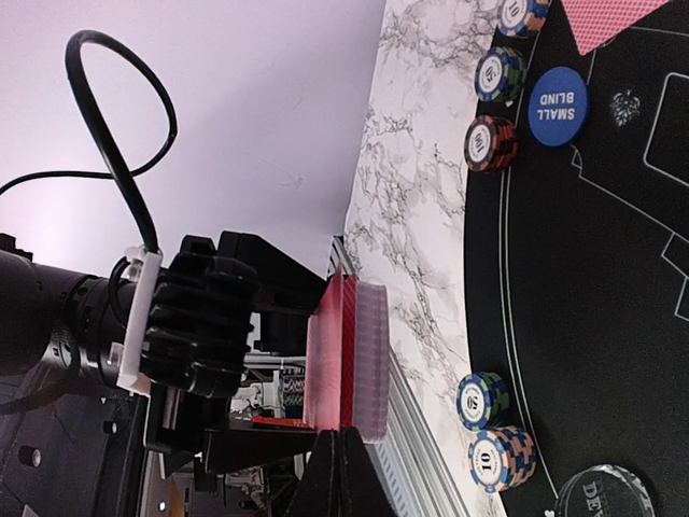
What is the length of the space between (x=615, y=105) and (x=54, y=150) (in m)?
0.767

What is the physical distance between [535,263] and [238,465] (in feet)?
0.631

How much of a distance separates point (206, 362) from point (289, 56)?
0.569m

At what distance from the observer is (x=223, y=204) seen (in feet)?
2.133

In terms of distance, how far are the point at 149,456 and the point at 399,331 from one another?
5.125 metres

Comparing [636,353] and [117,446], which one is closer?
[636,353]

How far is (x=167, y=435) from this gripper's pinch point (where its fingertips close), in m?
0.088

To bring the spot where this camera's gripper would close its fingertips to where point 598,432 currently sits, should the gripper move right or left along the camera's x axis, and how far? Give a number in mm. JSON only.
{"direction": "right", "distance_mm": 129}

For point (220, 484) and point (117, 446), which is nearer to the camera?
point (220, 484)

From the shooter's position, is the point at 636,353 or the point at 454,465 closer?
the point at 636,353

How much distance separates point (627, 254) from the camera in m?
0.136

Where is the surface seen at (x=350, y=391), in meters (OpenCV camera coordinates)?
(0.005, 0.048, 0.126)

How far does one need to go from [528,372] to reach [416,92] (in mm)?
309

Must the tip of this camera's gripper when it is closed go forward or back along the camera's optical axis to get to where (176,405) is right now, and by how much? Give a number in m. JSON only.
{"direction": "forward", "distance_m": 0.045}

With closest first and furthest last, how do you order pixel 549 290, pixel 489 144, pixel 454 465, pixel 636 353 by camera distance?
pixel 636 353 → pixel 549 290 → pixel 489 144 → pixel 454 465

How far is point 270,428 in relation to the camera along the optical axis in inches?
5.84

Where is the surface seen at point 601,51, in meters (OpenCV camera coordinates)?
(0.140, -0.108, 0.140)

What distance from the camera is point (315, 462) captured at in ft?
0.242

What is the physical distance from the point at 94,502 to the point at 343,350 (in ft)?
16.559

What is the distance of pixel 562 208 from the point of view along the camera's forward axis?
0.179m

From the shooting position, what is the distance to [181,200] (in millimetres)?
630

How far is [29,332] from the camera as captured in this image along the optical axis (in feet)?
0.374

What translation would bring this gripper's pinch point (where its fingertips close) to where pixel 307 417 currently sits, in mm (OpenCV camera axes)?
(-16, 31, 85)

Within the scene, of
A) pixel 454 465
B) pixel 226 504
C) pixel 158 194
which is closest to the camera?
pixel 454 465

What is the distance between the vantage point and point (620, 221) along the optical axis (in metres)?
0.140

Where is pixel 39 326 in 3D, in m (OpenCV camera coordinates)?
(-0.126, 0.030, 0.121)

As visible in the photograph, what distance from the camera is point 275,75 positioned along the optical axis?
0.545m
